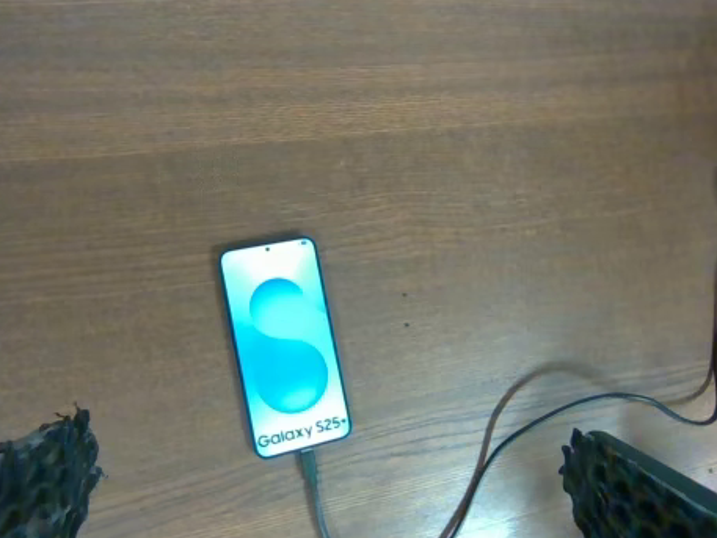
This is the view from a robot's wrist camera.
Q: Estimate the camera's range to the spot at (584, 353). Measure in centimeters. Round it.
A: 47 centimeters
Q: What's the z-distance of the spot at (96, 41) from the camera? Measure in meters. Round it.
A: 0.38 meters
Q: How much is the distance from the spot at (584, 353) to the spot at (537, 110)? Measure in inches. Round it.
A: 9 inches
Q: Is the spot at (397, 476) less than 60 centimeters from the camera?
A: yes
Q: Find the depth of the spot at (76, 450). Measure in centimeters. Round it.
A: 9 centimeters
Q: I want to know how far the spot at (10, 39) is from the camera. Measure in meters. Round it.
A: 0.36 meters
